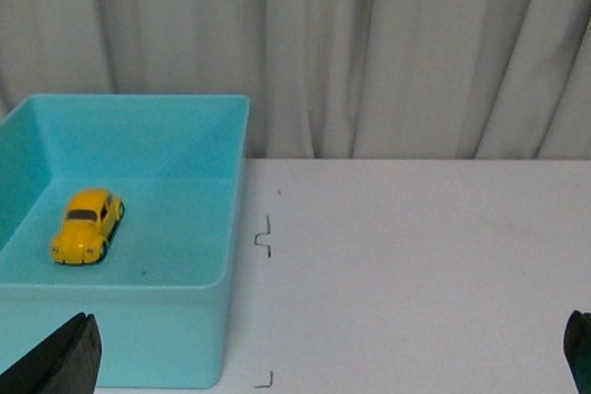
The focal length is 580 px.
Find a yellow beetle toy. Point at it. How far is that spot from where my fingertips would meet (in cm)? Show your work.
Where the fingertips would meet: at (322, 318), depth ≈ 10.2 cm
Yellow beetle toy: at (86, 226), depth ≈ 51.6 cm
Forward = object depth − fingertip depth = 51.6 − 10.2 = 41.4 cm
Right of the fingertips ≈ -17.3 cm
Down from the fingertips ≈ 0.5 cm
Straight-line distance = √(forward² + right² + down²) = √(41.4² + (-17.3)² + 0.5²) = 44.9 cm
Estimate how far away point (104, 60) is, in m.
0.589
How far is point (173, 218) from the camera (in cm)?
58.9
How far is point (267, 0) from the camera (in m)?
0.566
